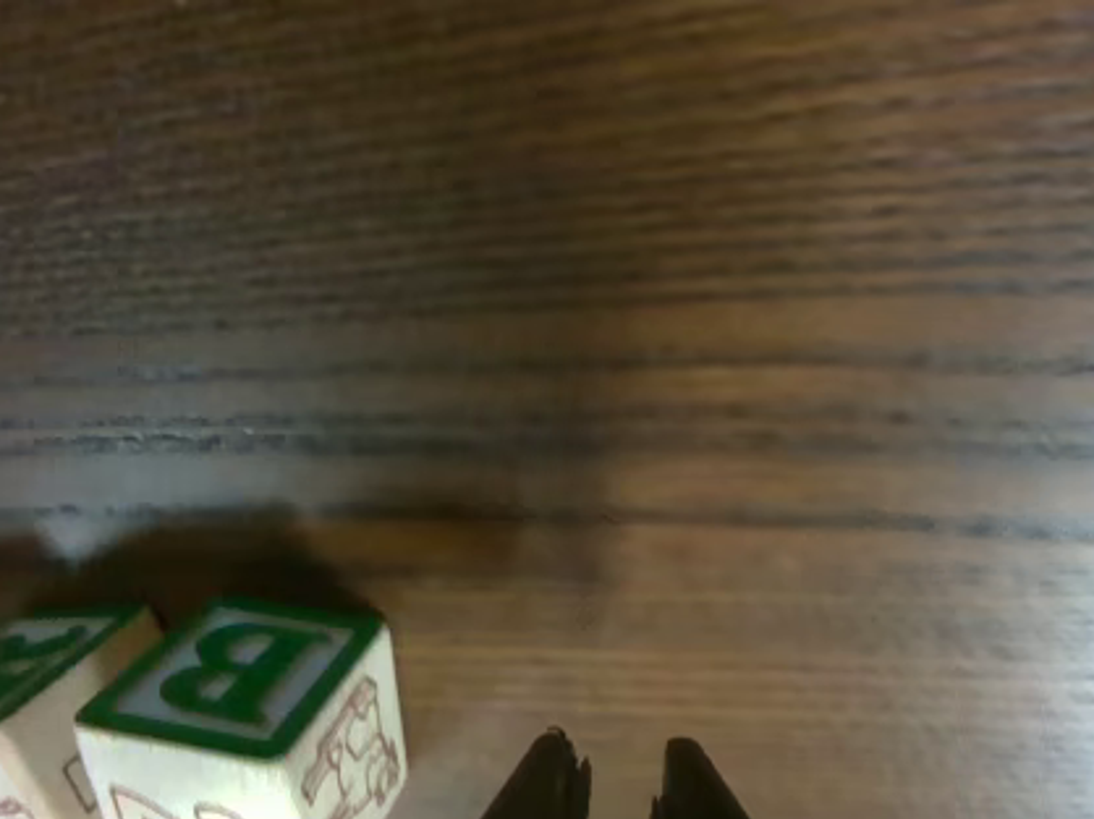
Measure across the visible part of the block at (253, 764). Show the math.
Physical span ~ 4.2 cm
Opposite edges: (81, 746), (401, 780)
Span in the image = sqrt((401 - 81)**2 + (780 - 746)**2) = 322 px
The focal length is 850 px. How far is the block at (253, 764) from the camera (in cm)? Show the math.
Distance = focal length * physical span / span in the image = 850 * 4.2 / 322 = 11.1 cm
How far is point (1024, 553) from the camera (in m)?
0.098
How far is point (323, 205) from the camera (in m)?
0.099
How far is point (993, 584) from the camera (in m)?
0.100
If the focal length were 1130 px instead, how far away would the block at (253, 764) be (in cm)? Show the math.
Distance = focal length * physical span / span in the image = 1130 * 4.2 / 322 = 14.7 cm
